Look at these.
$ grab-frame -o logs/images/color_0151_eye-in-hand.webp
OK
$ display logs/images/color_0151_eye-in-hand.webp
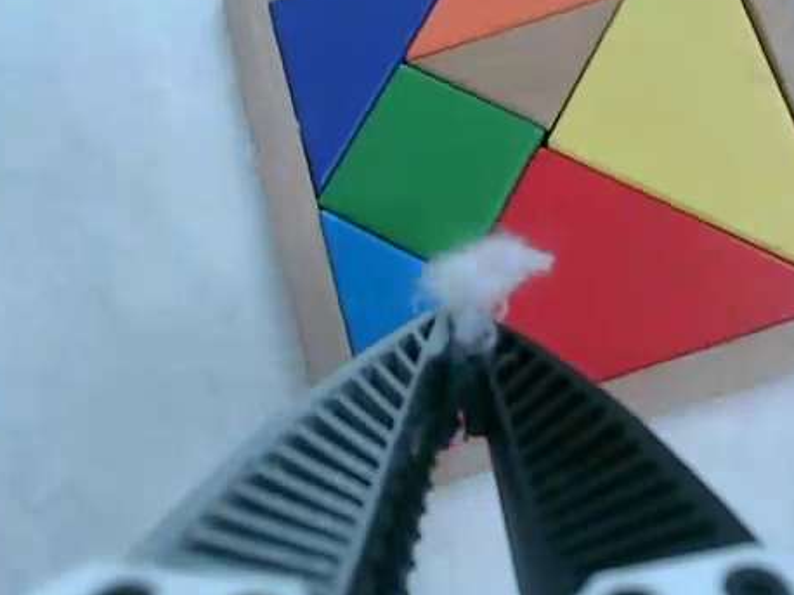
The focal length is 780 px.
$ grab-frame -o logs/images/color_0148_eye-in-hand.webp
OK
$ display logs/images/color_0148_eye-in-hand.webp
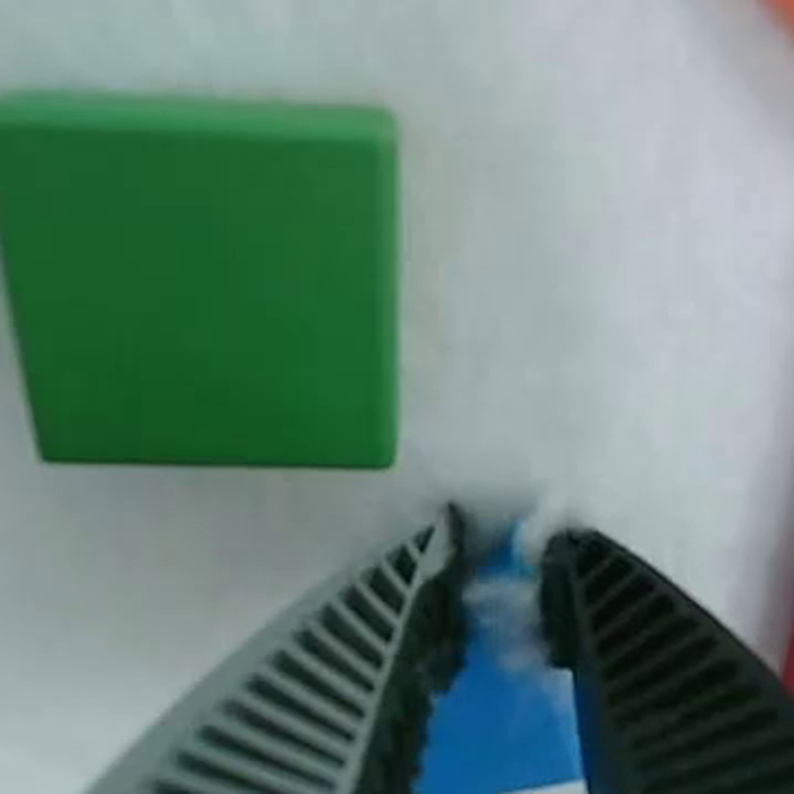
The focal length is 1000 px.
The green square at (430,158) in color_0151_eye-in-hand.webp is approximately 0.035 m in width.
